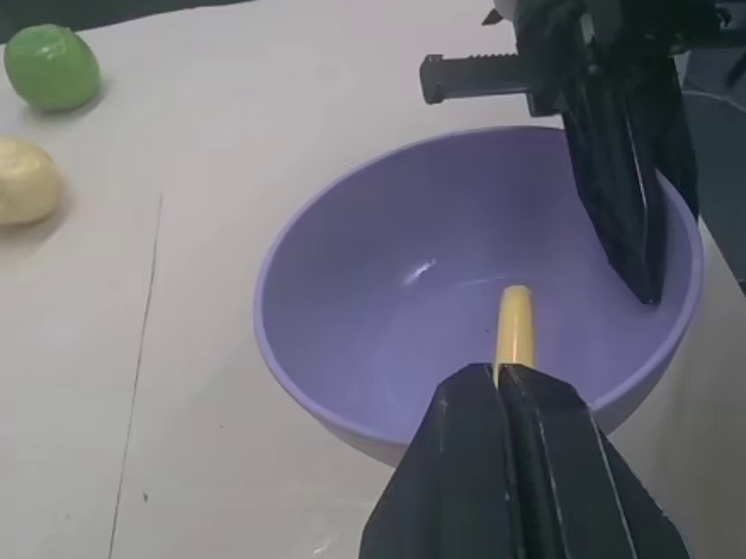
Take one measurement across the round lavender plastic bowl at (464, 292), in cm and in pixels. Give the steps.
Actual size: about 12.9 cm
Opposite edges: (256, 323), (703, 257)
Size in pixels = sqrt((703 - 256)^2 + (323 - 257)^2) = 452 px
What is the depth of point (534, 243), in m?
0.24
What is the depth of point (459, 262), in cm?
24.9
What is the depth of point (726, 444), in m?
0.33
